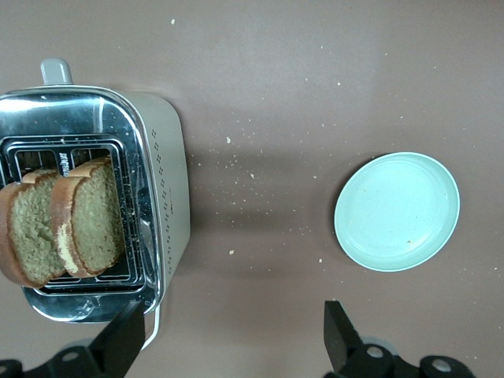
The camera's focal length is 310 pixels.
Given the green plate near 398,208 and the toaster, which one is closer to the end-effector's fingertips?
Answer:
toaster
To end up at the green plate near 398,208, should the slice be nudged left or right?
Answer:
right
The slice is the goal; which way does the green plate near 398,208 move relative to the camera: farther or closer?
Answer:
closer
